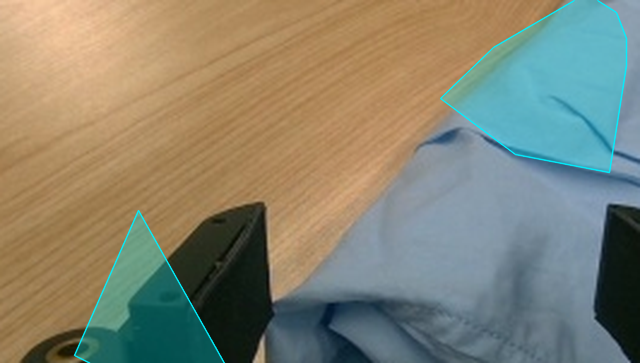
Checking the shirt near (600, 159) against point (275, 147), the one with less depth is the shirt near (600, 159).
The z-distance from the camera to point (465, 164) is 0.13 m.
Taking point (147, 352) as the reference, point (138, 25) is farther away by 0.13 m.
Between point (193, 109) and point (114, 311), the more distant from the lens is point (193, 109).
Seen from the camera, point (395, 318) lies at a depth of 0.10 m.
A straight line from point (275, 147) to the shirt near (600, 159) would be 0.10 m long.
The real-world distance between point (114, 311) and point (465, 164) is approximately 0.10 m.
